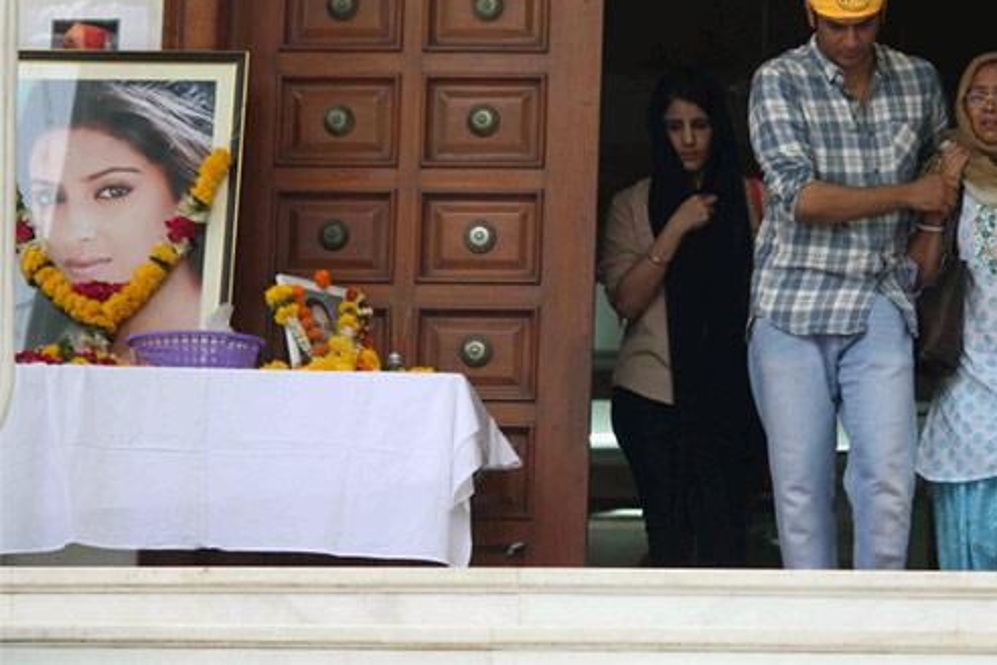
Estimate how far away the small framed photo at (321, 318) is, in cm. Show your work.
Edges: (294, 274), (294, 366)
Actual size ≈ 24.3 cm
Size in the image = 366 - 274 = 92 px
Focal length ≈ 5690 px
Depth = focal length · actual size / size in the image = 5690 · 24.3 / 92 = 1502.9 cm
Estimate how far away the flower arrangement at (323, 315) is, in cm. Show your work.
Edges: (269, 313), (374, 313)
Actual size ≈ 26.8 cm
Size in the image = 374 - 269 = 105 px
Depth = focal length · actual size / size in the image = 5690 · 26.8 / 105 = 1452.3 cm
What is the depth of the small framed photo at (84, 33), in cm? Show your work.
Edges: (50, 34), (119, 35)
Actual size ≈ 18.8 cm
Size in the image = √((119 - 50)² + (35 - 34)²) = 69 px
Depth = focal length · actual size / size in the image = 5690 · 18.8 / 69 = 1550.3 cm
